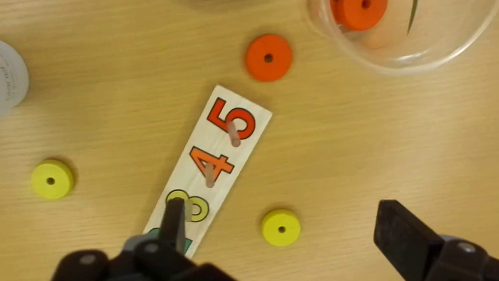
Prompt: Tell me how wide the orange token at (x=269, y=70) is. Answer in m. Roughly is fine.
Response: Approximately 0.04 meters.

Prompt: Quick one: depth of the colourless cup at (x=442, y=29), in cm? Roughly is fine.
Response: That's 29 centimeters.

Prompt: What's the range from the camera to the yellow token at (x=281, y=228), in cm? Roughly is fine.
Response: Estimated at 34 centimeters.

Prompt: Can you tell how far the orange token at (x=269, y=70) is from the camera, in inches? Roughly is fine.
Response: 11 inches, roughly.

